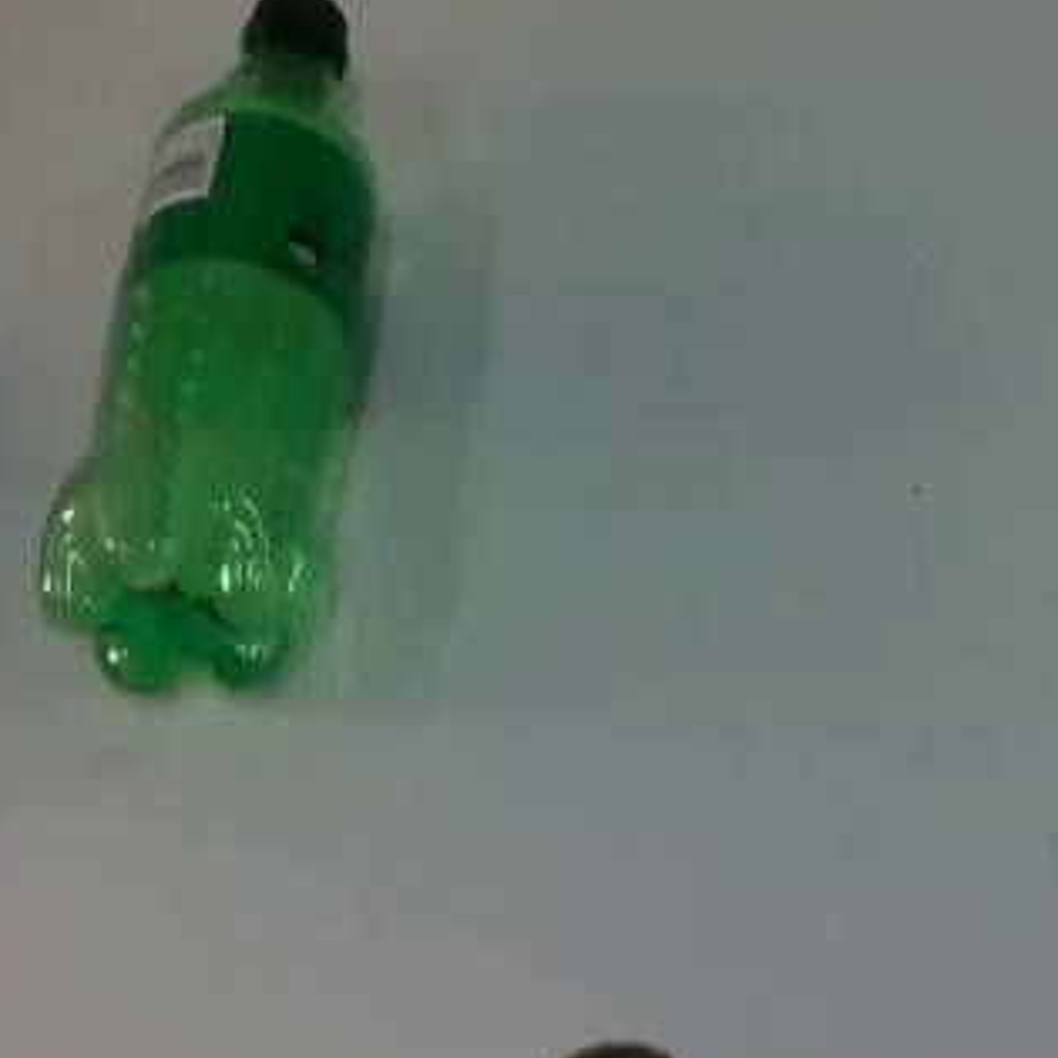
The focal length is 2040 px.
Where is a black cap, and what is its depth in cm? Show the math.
Pixel: (297, 25)
Edge pixels: (254, 15), (349, 38)
Size in pixels = √((349 - 254)² + (38 - 15)²) = 98 px
Actual size ≈ 2.7 cm
Distance = focal length · actual size / size in pixels = 2040 · 2.7 / 98 = 56.2 cm
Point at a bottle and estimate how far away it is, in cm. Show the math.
Pixel: (193, 512)
Edge pixels: (116, 309), (354, 379)
Size in pixels = √((354 - 116)² + (379 - 309)²) = 248 px
Actual size ≈ 6.0 cm
Distance = focal length · actual size / size in pixels = 2040 · 6.0 / 248 = 49.4 cm
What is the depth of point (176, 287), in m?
0.502
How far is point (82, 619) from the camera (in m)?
0.470
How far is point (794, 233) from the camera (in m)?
0.595
